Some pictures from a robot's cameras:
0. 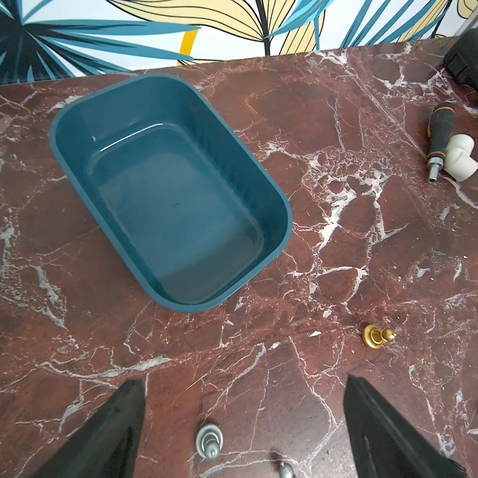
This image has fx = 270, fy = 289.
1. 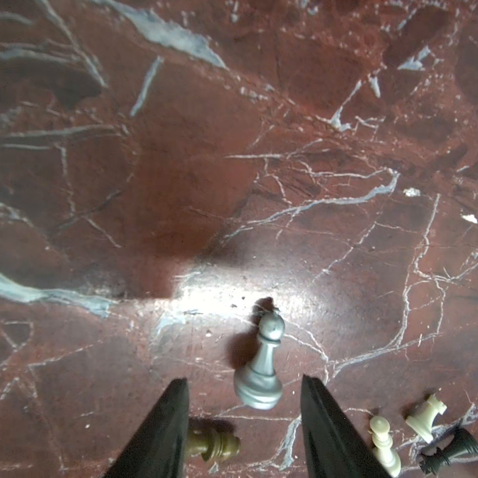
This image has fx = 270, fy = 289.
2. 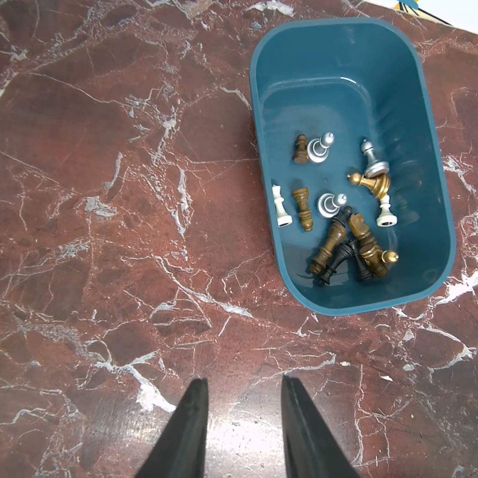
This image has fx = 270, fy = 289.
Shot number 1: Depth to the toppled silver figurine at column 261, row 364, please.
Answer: 14.3 cm
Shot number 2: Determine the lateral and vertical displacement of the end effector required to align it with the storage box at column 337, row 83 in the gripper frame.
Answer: right by 10.7 cm; up by 9.8 cm
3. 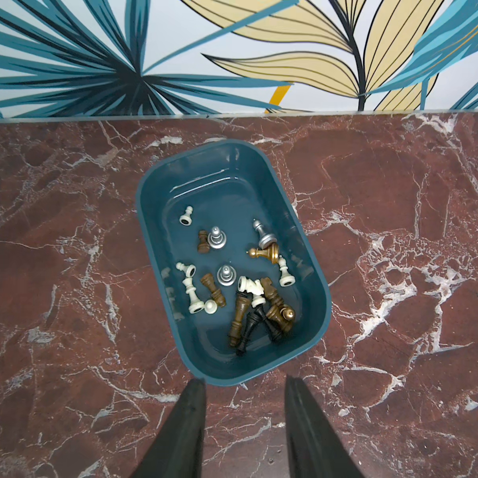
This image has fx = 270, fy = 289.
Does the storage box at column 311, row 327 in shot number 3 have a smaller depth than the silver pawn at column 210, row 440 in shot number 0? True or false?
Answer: false
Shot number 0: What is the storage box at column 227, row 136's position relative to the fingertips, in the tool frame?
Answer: left by 1.9 cm; up by 4.7 cm; forward by 25.8 cm
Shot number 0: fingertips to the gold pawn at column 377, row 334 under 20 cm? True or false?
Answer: false
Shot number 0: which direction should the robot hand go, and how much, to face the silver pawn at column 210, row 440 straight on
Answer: left by 3.1 cm; down by 17.8 cm
